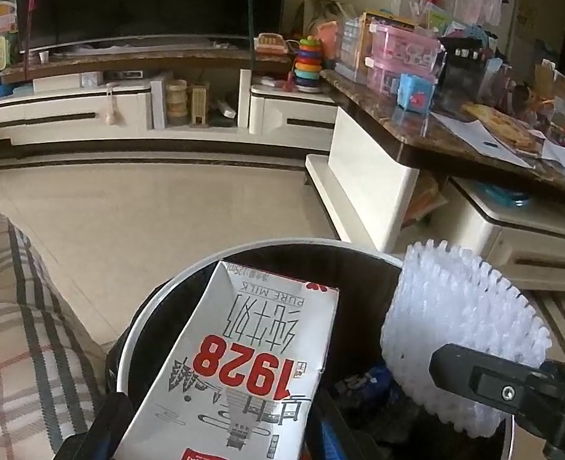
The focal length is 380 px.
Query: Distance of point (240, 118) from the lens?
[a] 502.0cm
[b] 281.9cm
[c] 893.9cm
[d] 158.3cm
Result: d
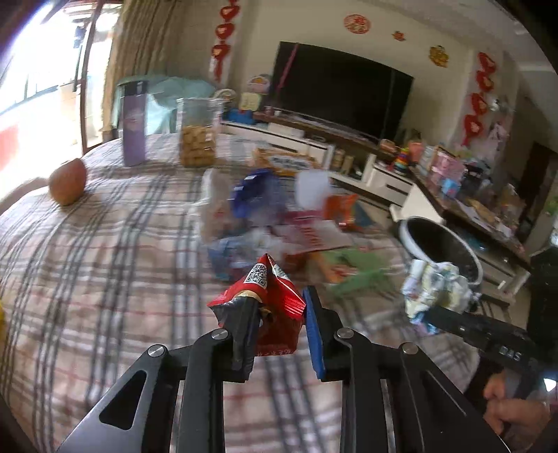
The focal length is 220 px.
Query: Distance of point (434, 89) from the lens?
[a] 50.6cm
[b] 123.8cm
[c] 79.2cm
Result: b
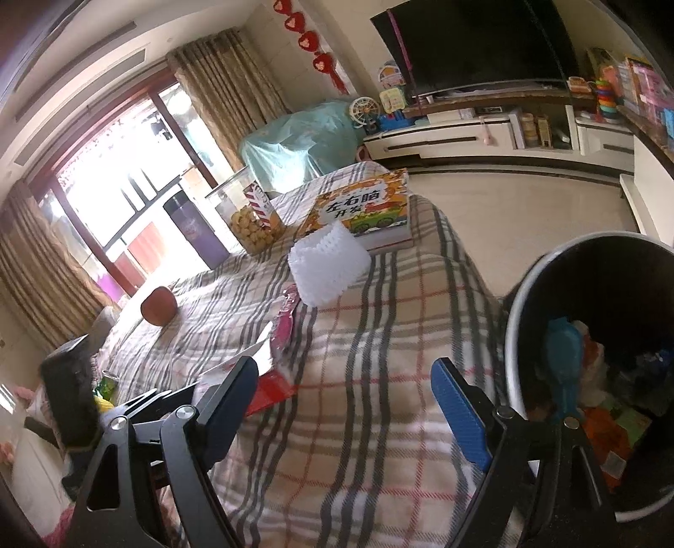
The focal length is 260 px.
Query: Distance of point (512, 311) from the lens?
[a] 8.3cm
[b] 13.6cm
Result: b
